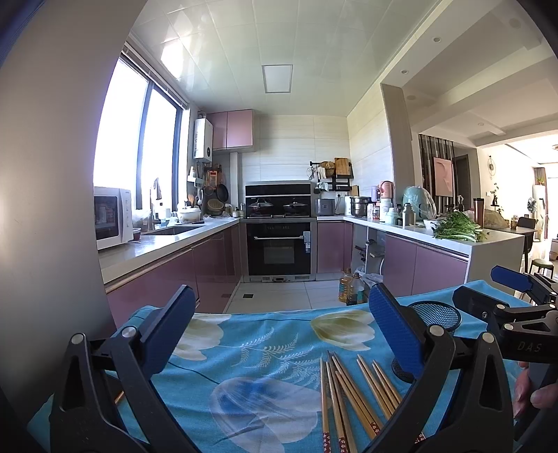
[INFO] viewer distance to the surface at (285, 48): 1.37 metres
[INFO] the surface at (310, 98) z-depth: 2.37 metres
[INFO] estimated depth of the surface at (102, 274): 0.43 metres
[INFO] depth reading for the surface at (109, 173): 1.13 metres
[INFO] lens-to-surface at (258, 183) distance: 2.90 metres
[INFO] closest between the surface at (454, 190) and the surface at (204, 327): the surface at (204, 327)
